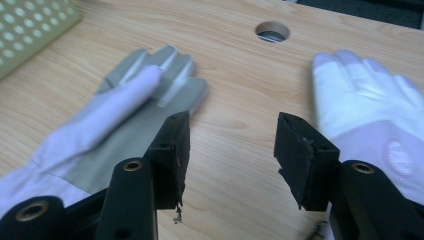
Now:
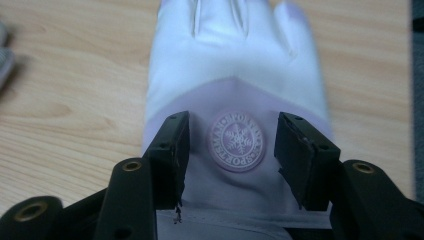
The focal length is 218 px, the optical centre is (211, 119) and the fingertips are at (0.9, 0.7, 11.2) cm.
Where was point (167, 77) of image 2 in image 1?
[340, 114]
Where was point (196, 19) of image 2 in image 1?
[351, 80]
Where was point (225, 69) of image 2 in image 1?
[383, 115]
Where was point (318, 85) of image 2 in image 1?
out of view
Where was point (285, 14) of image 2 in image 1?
[403, 83]
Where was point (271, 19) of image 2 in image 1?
[397, 86]
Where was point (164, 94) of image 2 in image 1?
[341, 124]
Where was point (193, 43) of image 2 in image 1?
[357, 95]
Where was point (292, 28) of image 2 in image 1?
[412, 94]
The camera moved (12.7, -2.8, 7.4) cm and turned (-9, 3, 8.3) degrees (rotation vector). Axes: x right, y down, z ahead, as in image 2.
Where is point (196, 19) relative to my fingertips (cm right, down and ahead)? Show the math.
Match in image 1: (351, 80)
Lens distortion: small
Corrected for the turn = (351, 80) rotated by (9, -3, -8.3) degrees = (332, 26)
Parallax in x = 332 - 196 = 136 px
Pixels from centre = 332 - 211 = 121 px
Depth = (focal length * move right - pixels from centre * move ahead) / parallax = (218 * 12.7 - 121 * 7.4) / 136 = (2768.6 - 895.4) / 136 = 1873.2 / 136 = 13.8 cm
Right of the camera = (x - centre x) * depth / focal length = (196 - 211) * 13.8 / 218 = -0.9 cm
Down from the camera = (y - centre y) * depth / focal length = (19 - 119) * 13.8 / 218 = -6.3 cm
Offset = (right, down, depth) - fingertips = (-0.9, -6.3, 13.8) - (0.9, 0.7, 11.2) = (-1.8, -7.0, 2.6) cm
Is that point where the fingertips would close? no
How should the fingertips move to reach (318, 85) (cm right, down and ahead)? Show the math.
Match in image 1: out of view, so can't triangulate
Estimated depth ≈ 10.9 cm
Right of the camera = (x - centre x) * depth / focal length = (318 - 211) * 10.9 / 218 = 5.3 cm
Down from the camera = (y - centre y) * depth / focal length = (85 - 119) * 10.9 / 218 = -1.7 cm
Offset = (right, down, depth) - fingertips = (5.3, -1.7, 10.9) - (0.9, 0.7, 11.2) = (4.4, -2.4, -0.3) cm
Is that point where the fingertips would close? no
